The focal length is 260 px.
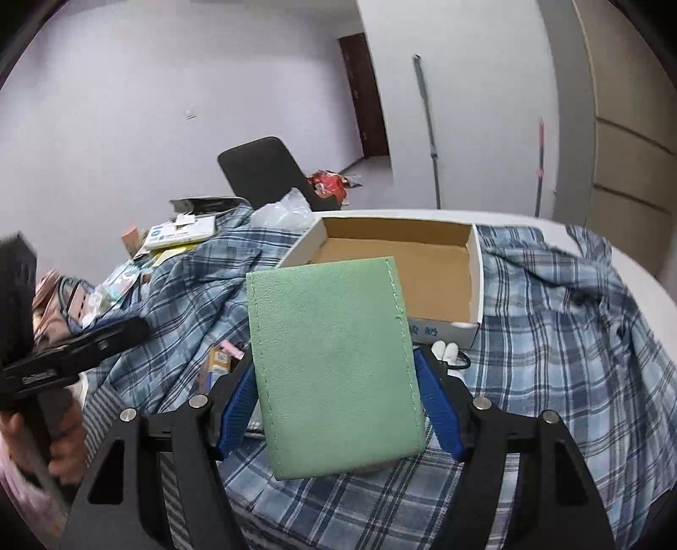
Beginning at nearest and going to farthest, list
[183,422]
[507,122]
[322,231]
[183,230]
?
[183,422] < [322,231] < [183,230] < [507,122]

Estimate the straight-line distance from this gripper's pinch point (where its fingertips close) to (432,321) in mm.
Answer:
121

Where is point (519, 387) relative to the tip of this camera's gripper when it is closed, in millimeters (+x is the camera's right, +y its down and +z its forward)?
(163, 58, 49)

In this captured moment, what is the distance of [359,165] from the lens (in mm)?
3705

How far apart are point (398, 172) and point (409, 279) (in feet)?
4.05

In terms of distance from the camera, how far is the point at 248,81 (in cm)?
172.5

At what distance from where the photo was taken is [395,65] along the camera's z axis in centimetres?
95.8

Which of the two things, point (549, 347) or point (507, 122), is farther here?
point (507, 122)

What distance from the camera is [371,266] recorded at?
0.12 m

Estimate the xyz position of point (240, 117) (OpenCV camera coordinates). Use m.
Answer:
(-0.826, -1.416, 1.790)

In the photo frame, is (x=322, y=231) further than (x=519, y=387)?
Yes

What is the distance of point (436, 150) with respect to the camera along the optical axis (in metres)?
1.18

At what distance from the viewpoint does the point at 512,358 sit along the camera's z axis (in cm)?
20.5

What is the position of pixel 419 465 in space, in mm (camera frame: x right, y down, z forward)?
(63, 139, 155)

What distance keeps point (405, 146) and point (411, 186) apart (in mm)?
242

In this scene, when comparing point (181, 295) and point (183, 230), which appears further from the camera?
point (183, 230)

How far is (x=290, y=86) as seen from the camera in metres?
2.22

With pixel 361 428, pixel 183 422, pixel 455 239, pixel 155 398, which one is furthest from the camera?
pixel 455 239

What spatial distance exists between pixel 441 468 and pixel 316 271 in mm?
173

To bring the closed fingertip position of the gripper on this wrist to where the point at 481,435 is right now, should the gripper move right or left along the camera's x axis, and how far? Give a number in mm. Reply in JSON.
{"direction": "right", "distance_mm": 41}

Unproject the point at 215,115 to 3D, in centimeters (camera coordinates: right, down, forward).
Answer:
(-95.3, -131.4, 156.8)

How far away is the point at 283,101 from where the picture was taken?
7.196 ft

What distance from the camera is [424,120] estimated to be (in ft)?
3.60

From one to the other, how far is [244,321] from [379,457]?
0.26 meters

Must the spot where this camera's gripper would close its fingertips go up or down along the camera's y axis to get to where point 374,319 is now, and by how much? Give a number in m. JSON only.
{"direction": "up", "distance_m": 0.021}

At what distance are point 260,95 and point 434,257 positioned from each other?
2.48 m

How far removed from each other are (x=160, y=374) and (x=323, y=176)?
243.4 cm
